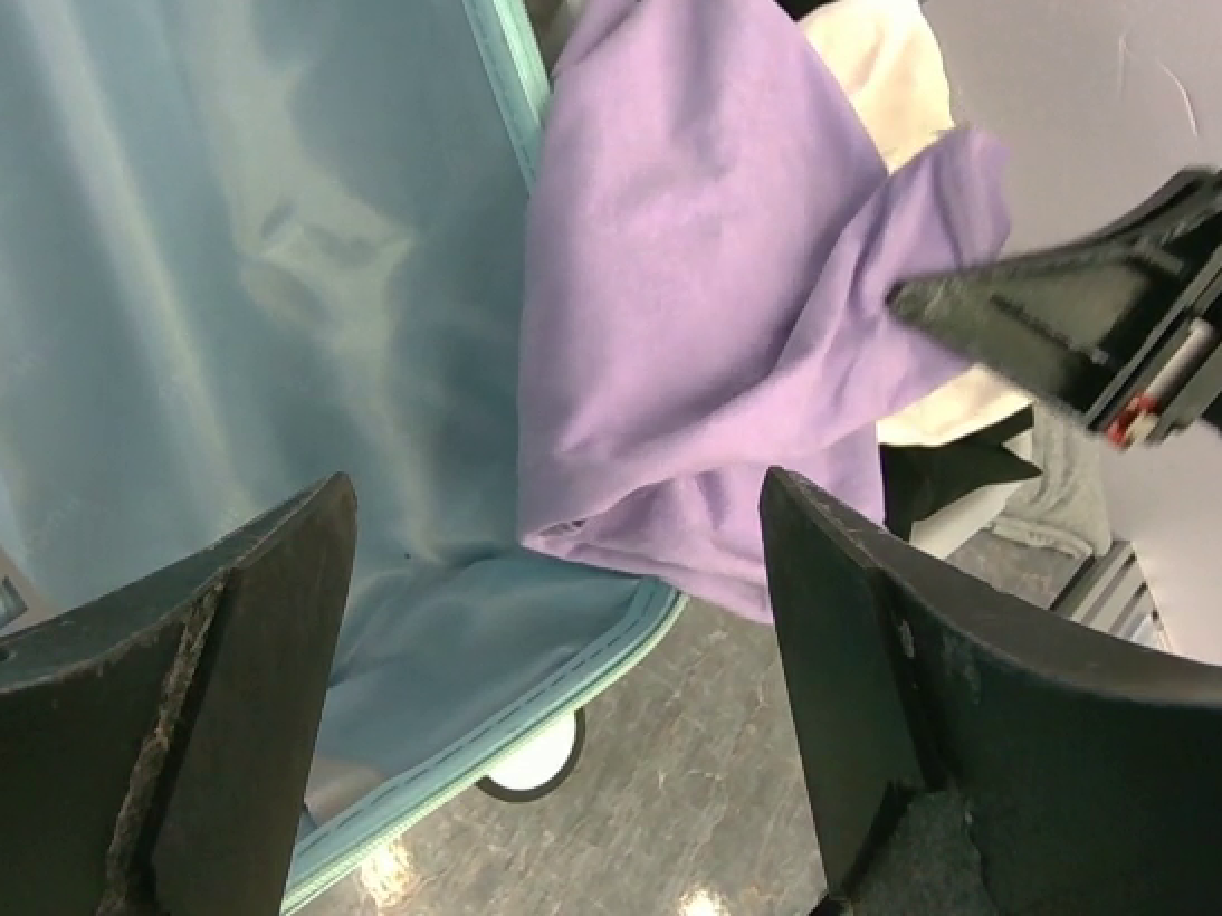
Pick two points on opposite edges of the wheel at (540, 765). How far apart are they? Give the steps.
Physical span ≈ 4.3 cm
Edge pixels: (496, 797), (583, 735)
Span in the image = √((583 - 496)² + (797 - 735)²) = 107 px
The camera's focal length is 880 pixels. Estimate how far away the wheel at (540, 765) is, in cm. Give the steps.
Depth = focal length · physical span / span in the image = 880 · 4.3 / 107 = 35.4 cm
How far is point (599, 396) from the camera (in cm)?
28.9
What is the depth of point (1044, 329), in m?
0.314
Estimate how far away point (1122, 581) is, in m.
0.801
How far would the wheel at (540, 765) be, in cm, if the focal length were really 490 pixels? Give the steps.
Depth = focal length · physical span / span in the image = 490 · 4.3 / 107 = 19.7 cm
